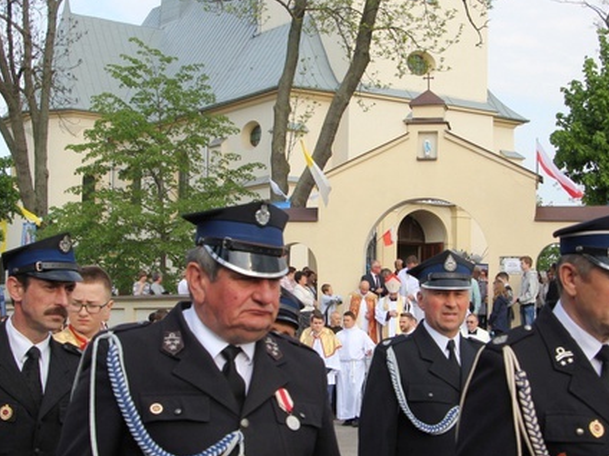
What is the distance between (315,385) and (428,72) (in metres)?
38.9

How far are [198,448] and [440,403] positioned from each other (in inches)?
112

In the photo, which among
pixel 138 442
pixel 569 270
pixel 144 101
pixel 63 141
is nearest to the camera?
pixel 138 442

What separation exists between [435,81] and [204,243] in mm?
41230

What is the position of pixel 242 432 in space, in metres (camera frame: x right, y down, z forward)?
(-0.19, 0.63, 3.38)

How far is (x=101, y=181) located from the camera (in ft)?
103

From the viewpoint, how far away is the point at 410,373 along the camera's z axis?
604 centimetres

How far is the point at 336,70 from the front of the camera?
44.9 meters

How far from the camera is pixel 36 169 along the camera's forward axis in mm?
31935

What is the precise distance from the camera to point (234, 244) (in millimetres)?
3469

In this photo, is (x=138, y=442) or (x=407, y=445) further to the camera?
(x=407, y=445)

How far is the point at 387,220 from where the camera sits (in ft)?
128

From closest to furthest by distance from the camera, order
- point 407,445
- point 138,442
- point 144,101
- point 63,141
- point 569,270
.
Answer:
point 138,442 → point 569,270 → point 407,445 → point 144,101 → point 63,141

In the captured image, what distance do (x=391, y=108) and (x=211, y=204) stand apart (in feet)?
53.9

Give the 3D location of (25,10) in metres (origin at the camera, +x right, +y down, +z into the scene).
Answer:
(-7.80, -6.07, 31.14)

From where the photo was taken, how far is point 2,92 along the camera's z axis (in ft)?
102

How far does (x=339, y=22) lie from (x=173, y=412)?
2451cm

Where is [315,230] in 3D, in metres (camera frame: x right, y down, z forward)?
(0.26, 0.05, 26.23)

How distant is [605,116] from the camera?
4212cm

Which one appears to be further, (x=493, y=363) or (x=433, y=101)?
(x=433, y=101)

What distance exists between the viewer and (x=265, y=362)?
354cm

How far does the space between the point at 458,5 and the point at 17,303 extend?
40.6 metres

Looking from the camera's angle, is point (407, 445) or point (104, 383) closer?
point (104, 383)
